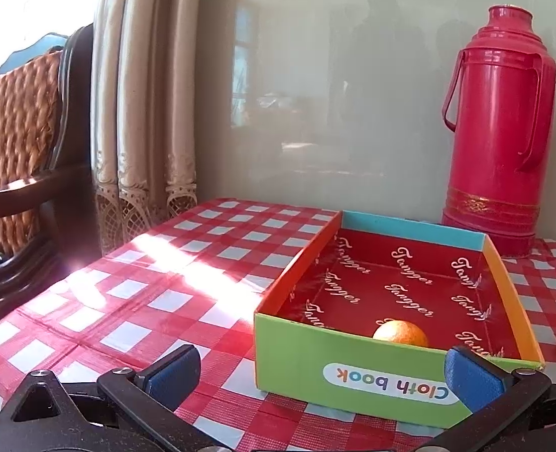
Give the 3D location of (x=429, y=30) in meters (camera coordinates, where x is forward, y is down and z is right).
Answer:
(0.537, -0.342, 0.246)

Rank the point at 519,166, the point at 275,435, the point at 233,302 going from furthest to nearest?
the point at 519,166 > the point at 233,302 > the point at 275,435

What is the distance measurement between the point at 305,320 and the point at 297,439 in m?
0.12

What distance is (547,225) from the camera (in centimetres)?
53.9

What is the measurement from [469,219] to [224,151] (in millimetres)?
475

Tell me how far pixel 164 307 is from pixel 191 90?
1.562 feet

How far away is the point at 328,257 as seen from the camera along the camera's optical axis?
1.230 ft

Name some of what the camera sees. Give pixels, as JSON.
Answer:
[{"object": "cardboard box", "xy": [394, 313]}]

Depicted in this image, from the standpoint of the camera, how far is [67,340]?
259 mm

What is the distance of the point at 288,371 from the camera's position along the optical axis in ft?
0.67

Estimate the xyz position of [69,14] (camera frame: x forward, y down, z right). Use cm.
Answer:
(85.4, -64.1, -64.1)

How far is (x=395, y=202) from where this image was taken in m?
0.64

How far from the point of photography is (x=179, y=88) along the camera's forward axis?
0.64 meters

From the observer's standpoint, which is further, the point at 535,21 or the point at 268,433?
the point at 535,21

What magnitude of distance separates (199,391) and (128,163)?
1.665 feet

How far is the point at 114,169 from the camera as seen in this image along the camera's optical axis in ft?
2.09

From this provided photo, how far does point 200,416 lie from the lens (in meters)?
0.20

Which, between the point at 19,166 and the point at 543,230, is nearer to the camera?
the point at 543,230
